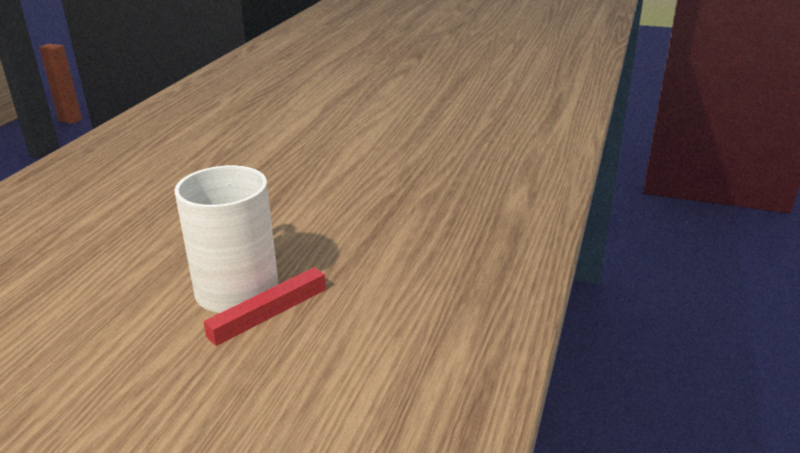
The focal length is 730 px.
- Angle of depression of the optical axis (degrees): 30°
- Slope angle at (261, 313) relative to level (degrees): 90°
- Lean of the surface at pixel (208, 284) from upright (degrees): 0°
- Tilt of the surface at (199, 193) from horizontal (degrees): 90°
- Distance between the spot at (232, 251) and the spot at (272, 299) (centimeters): 5 centimeters
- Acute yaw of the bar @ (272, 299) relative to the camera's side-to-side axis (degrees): 43°
